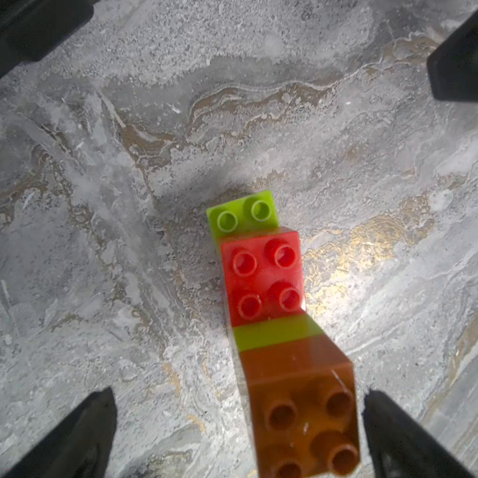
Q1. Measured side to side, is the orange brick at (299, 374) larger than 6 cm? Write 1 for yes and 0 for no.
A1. 0

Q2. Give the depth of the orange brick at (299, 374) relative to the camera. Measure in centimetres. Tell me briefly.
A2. In camera coordinates, the orange brick at (299, 374) has a depth of 8.6 cm.

